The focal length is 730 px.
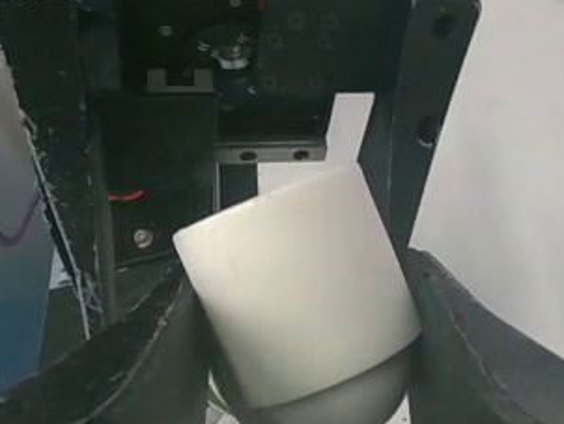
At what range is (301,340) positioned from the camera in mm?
110

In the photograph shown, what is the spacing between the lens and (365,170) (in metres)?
0.240

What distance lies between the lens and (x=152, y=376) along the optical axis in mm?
91

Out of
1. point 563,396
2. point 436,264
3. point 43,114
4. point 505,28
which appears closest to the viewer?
point 563,396

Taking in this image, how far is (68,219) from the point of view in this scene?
204 millimetres

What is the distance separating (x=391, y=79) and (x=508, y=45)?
0.342 m

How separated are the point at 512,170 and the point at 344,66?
0.917 feet

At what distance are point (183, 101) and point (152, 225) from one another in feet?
0.146

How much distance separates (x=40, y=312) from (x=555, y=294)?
0.354m

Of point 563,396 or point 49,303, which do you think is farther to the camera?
point 49,303

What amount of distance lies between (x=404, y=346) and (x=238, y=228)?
1.27 inches

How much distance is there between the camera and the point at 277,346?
0.366 ft

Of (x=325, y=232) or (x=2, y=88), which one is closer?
(x=325, y=232)

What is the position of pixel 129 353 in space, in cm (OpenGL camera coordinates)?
(-1.9, -1.8, -9.5)

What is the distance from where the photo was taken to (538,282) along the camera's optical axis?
1.385ft

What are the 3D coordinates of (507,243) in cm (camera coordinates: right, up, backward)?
(13.8, -1.9, -44.1)

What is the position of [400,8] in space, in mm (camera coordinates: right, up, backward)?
(34, 58, -203)

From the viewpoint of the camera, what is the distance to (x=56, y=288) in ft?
1.772

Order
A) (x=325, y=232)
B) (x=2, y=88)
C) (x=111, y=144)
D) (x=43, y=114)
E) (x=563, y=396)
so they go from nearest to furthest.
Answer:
(x=563, y=396)
(x=325, y=232)
(x=43, y=114)
(x=111, y=144)
(x=2, y=88)

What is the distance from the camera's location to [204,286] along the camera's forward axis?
4.88 inches

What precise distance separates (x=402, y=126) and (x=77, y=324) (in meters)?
0.365

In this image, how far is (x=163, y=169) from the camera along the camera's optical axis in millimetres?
219
